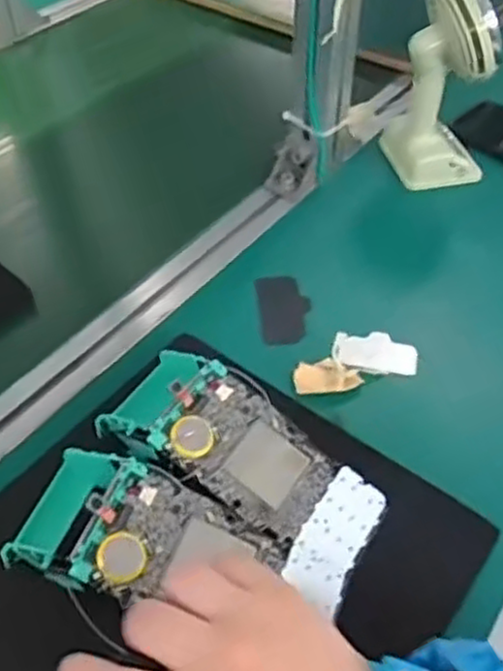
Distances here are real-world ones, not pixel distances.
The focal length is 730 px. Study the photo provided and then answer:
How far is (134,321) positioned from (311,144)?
0.231 metres

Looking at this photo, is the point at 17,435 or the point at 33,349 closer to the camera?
the point at 17,435

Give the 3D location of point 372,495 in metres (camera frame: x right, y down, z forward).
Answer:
(0.073, 0.096, 0.441)

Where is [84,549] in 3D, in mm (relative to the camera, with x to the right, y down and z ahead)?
(-85, 108, 376)

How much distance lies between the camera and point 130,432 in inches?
16.79

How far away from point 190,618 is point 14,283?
350 millimetres

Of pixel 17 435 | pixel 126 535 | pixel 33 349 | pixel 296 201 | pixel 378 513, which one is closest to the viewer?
pixel 126 535

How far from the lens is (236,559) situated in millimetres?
338

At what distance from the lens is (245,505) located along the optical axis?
16.38 inches

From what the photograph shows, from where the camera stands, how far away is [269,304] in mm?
569

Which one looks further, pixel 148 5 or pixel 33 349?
pixel 148 5

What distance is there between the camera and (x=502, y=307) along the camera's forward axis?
1.935 ft

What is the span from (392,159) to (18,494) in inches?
17.48

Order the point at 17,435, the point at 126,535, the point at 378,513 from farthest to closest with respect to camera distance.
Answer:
the point at 17,435 > the point at 378,513 > the point at 126,535

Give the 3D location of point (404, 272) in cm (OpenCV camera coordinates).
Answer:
(13.1, -5.4, 61.6)

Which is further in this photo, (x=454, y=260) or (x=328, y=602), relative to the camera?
(x=454, y=260)

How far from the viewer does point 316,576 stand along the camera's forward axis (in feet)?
1.328

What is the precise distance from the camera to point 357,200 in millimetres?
657

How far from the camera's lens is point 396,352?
530 millimetres

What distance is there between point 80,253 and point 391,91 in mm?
368

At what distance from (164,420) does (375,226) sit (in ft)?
0.998

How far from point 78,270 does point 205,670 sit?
0.466 meters

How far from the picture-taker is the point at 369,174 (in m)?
0.674
